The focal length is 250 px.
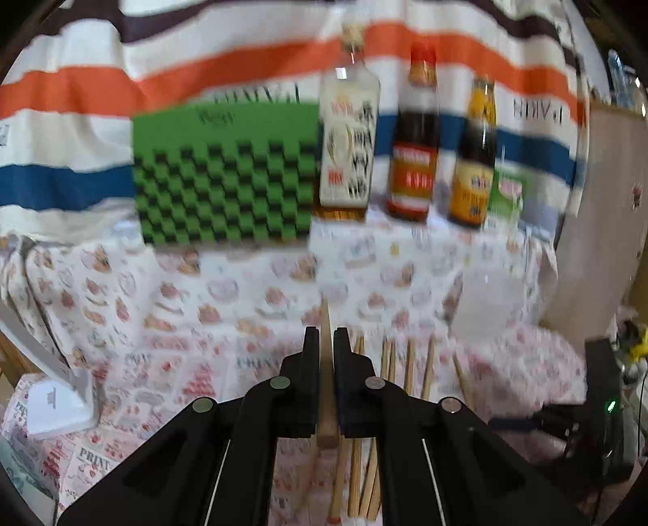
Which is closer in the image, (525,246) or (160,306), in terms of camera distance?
(160,306)

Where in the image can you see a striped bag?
(81, 121)

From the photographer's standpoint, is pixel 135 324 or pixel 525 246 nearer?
pixel 135 324

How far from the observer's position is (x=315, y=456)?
17.5 cm

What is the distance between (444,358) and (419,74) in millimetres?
376

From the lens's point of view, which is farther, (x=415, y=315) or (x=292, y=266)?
(x=415, y=315)

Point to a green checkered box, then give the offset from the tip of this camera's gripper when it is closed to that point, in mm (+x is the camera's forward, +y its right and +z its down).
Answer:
(227, 173), offset (62, -82, -118)

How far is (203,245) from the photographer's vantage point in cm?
24.2

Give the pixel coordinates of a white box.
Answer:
(56, 404)

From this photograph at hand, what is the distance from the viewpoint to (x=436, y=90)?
240 millimetres

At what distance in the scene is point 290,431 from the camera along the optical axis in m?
0.062

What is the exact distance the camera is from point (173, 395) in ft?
0.687

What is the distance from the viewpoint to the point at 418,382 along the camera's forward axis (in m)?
0.258

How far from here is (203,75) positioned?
7.78 inches

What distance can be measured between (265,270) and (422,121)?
0.873 ft

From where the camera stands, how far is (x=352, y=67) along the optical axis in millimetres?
210

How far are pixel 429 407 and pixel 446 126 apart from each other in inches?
14.31

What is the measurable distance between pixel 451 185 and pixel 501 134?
15.5cm

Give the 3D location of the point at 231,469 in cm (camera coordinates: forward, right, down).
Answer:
(3.8, -2.0, 4.3)

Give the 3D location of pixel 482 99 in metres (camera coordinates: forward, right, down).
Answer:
(0.235, 0.227, -0.242)
